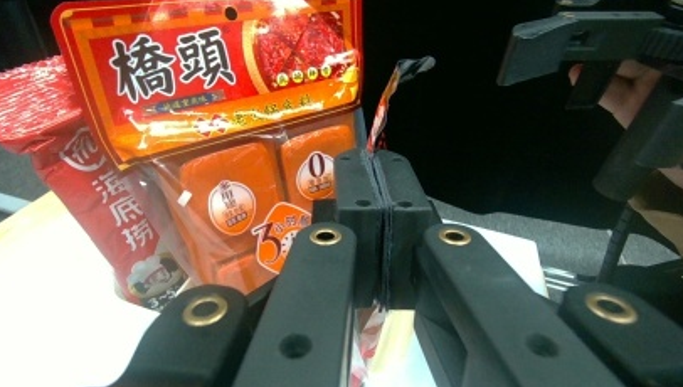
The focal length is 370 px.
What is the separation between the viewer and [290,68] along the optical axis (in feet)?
0.811

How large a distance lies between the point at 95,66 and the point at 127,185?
7.3cm

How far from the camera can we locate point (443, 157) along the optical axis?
2.434 ft

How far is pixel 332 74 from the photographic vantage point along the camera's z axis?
26.3cm

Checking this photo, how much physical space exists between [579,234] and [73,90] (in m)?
1.683

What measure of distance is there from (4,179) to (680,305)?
195.9 centimetres

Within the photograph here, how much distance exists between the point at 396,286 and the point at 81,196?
0.667ft

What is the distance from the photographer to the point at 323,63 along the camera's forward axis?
25.9cm

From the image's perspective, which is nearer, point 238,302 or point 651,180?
point 238,302

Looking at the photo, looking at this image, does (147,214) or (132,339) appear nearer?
(147,214)

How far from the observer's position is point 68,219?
38.9cm

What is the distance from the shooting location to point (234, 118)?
23.3 cm

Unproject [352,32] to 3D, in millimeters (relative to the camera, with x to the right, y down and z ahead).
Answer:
(8, -118, 267)

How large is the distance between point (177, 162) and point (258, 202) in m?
0.058

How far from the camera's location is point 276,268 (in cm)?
26.4

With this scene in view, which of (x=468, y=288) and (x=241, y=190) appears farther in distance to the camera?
(x=241, y=190)

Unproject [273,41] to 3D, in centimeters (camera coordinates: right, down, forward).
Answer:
(-4.4, -9.9, 23.7)

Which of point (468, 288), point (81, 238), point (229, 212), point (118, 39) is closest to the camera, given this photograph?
point (468, 288)

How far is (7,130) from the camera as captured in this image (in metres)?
0.171

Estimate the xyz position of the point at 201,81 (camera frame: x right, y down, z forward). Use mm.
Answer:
(-85, -67, 220)

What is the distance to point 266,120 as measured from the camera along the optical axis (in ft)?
0.802

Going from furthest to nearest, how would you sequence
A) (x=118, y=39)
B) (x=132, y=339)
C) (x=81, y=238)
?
(x=81, y=238)
(x=132, y=339)
(x=118, y=39)

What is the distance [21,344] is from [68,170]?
18.0 cm
